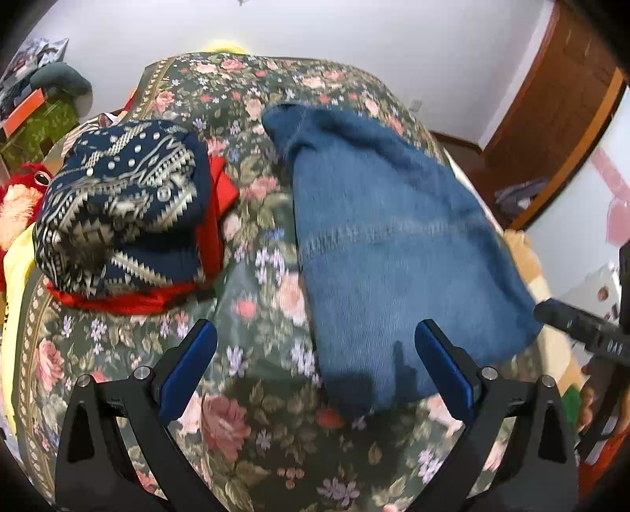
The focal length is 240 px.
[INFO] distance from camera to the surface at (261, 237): 10 inches.
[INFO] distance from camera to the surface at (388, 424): 5 inches.
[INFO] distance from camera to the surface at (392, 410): 6 inches.
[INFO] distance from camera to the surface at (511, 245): 13 inches.
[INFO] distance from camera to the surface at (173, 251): 7 inches.
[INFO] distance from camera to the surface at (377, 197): 8 inches.
